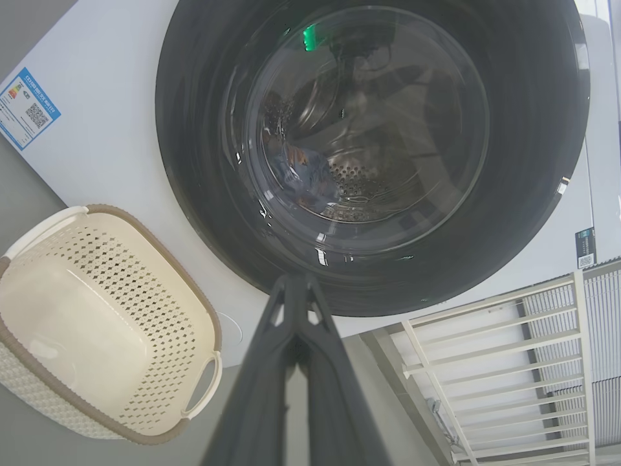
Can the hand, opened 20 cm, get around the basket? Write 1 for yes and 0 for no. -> 0
